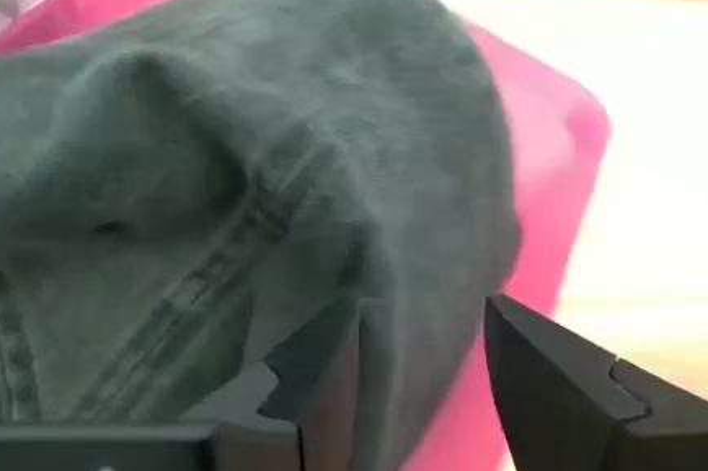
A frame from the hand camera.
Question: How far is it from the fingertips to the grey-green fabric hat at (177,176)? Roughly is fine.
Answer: 8 cm

